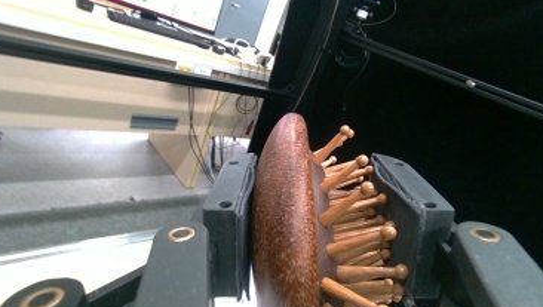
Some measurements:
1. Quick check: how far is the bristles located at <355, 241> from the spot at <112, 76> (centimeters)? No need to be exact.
137 cm
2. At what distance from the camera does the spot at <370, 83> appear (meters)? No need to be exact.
1.38 m
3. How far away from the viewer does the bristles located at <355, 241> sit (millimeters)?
89 mm
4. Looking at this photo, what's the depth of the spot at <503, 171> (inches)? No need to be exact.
39 in
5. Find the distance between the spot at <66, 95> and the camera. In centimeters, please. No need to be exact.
121 cm
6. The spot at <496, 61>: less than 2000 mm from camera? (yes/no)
Yes
